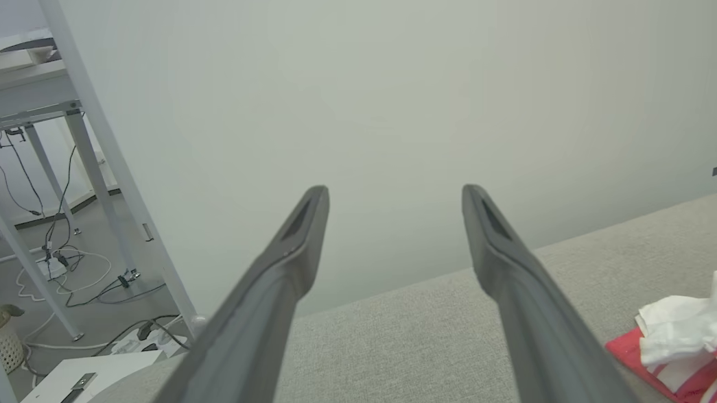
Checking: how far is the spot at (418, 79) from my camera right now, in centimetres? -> It's about 53.9 centimetres away.
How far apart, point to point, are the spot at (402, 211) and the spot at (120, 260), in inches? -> Close to 62.2 inches.
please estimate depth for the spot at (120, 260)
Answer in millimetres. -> It's 1636 millimetres away.
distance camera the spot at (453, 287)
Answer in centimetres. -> It's roughly 42.4 centimetres from the lens.
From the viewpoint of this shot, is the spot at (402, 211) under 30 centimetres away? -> No.
